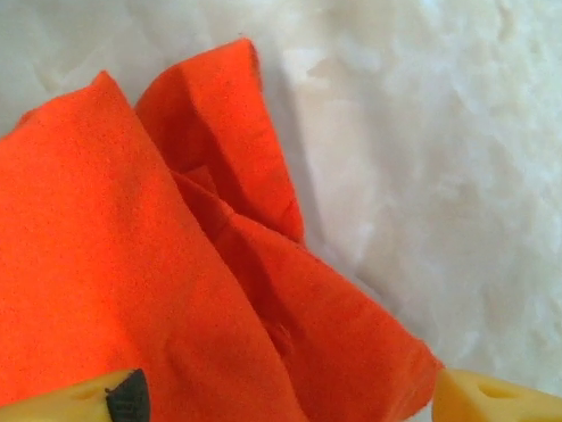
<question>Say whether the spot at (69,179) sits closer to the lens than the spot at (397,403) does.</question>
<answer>Yes.</answer>
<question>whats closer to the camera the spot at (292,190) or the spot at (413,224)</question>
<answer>Looking at the spot at (292,190) and the spot at (413,224), what sits nearer the lens is the spot at (292,190).</answer>
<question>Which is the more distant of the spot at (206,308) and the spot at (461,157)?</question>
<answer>Of the two, the spot at (206,308) and the spot at (461,157), the farther is the spot at (461,157).</answer>
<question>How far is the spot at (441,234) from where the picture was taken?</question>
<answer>Along the camera's viewing axis, the spot at (441,234) is 230 mm out.</answer>
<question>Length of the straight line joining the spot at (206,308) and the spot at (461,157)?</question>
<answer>A straight line from the spot at (206,308) to the spot at (461,157) would be 172 mm long.</answer>
